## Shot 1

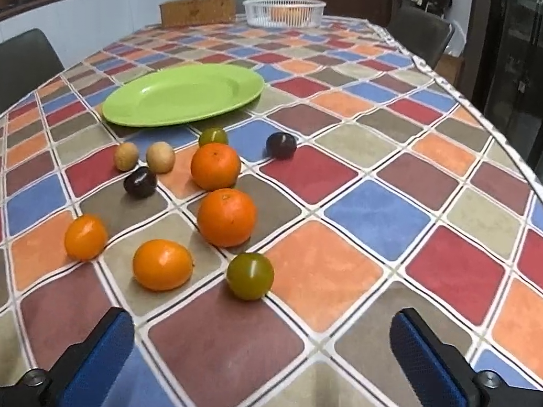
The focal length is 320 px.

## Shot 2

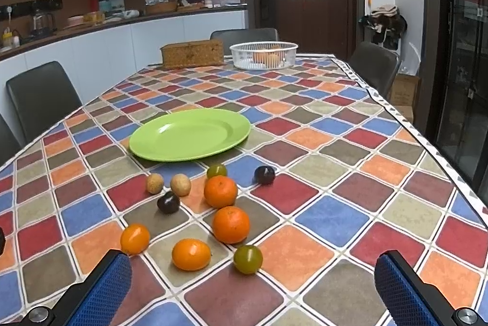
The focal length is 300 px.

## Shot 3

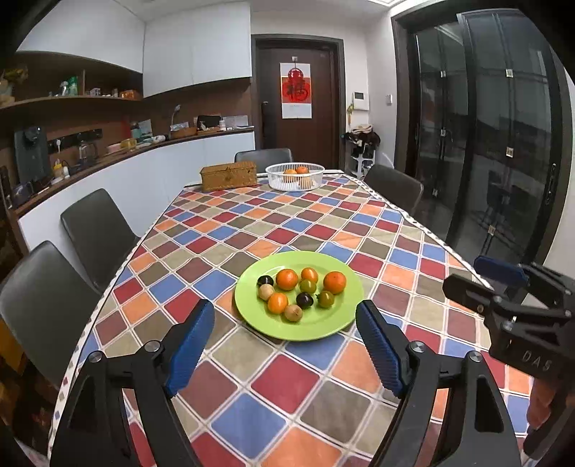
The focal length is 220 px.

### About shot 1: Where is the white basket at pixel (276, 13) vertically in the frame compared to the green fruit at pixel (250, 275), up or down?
up

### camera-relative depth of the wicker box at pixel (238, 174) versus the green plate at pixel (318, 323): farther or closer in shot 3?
farther

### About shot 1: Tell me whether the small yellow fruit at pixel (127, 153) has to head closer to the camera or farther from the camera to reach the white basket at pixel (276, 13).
farther

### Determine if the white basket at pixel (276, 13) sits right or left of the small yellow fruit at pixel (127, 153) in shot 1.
right

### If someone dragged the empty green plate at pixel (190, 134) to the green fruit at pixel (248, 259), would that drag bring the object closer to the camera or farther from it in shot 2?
closer

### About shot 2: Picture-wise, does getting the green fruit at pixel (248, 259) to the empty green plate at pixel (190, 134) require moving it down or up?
up

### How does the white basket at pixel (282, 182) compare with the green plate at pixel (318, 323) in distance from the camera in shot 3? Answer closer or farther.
farther

